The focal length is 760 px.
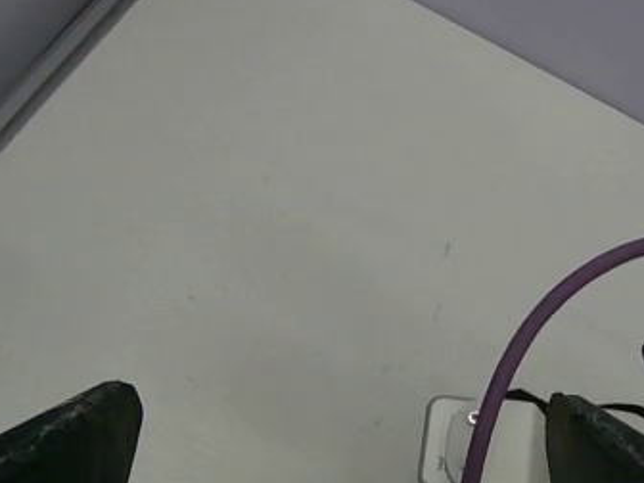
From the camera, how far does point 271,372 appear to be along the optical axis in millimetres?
458

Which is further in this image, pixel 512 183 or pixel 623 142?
pixel 623 142

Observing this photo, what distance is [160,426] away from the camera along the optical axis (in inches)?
16.49

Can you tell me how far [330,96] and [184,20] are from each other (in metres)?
0.127

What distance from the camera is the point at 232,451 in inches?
16.63

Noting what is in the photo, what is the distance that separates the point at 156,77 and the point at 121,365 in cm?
23.2

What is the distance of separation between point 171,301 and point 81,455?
1.138 ft

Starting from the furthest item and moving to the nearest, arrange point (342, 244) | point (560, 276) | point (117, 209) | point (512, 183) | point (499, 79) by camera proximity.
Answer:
1. point (499, 79)
2. point (512, 183)
3. point (560, 276)
4. point (342, 244)
5. point (117, 209)

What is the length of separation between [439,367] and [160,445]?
0.625 feet

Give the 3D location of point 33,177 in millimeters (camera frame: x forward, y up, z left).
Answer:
(489, 39, 180)

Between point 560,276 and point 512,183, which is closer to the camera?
point 560,276

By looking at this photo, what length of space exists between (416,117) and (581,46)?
0.646 ft

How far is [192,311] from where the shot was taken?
467 mm

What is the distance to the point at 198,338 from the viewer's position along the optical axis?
0.457 meters

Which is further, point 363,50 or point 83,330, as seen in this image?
point 363,50

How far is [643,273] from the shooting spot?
0.608 meters

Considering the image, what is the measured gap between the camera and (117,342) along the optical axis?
1.446 ft

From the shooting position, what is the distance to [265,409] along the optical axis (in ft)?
1.454

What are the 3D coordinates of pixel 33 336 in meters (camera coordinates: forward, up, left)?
(0.429, -0.054, 0.162)

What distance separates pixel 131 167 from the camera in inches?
20.30

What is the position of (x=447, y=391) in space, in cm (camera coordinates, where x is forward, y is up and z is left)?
(48.7, -9.9, -8.3)

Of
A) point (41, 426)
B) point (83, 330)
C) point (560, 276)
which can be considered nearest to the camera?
point (41, 426)

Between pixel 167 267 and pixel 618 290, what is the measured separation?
0.352 meters
